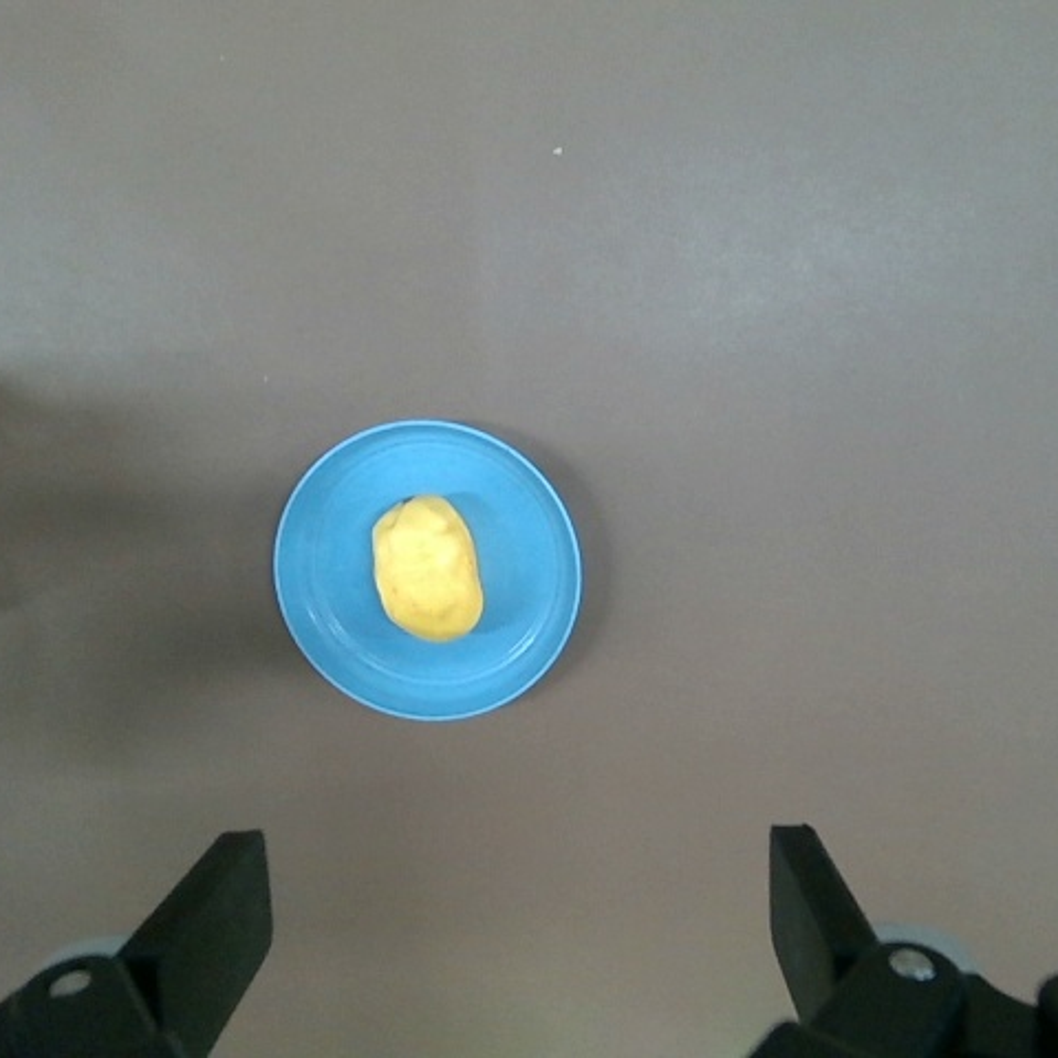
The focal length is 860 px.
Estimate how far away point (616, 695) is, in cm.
57.9
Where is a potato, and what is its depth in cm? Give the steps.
Position in the image: (426, 556)
Opposite edges: (414, 497), (437, 640)
Apparent span = √((437 − 414)² + (640 − 497)²) = 145 px
True span ≈ 9.0 cm
Distance = focal length × true span / apparent span = 860 × 9.0 / 145 = 53.4 cm
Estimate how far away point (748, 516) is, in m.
0.550
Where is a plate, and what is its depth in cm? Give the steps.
Position in the image: (406, 677)
Opposite edges: (274, 570), (580, 570)
Apparent span = 580 − 274 = 306 px
True span ≈ 19.7 cm
Distance = focal length × true span / apparent span = 860 × 19.7 / 306 = 55.4 cm
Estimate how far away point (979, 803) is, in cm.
58.5
